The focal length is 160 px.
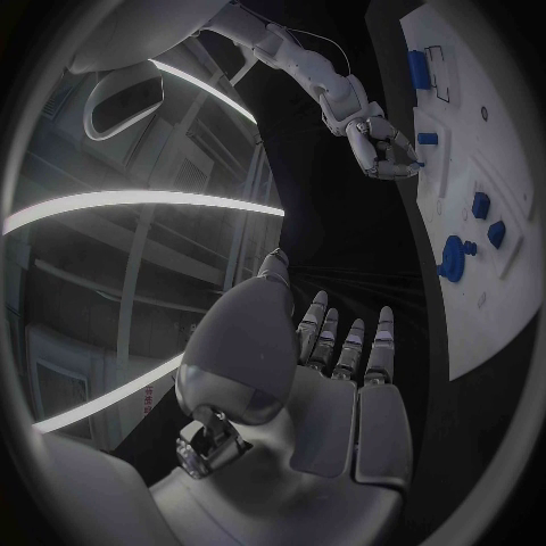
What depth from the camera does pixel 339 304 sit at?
3.186 ft

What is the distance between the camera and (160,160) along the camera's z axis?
5.354ft

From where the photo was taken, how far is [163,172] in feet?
5.554

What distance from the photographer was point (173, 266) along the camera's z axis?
1.797 metres

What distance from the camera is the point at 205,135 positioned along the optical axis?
2.100 metres

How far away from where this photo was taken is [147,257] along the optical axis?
1.542 metres

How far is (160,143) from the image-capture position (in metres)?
1.630
